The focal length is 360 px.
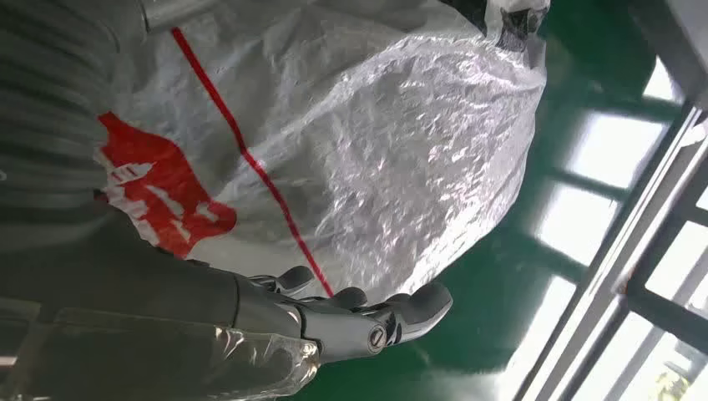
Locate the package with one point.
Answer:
(375, 150)

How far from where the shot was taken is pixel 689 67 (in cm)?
36.6

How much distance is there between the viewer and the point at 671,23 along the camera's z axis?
315 millimetres

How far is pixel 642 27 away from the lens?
0.34m

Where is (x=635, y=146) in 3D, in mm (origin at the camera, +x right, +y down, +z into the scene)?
(350, -73, 439)

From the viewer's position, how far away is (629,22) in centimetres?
34.5

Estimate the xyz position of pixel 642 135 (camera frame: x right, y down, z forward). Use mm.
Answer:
(354, -85, 435)

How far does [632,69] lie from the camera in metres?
0.38

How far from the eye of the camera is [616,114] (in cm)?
39.8

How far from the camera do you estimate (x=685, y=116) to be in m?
0.45

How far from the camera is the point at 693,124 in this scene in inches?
17.99
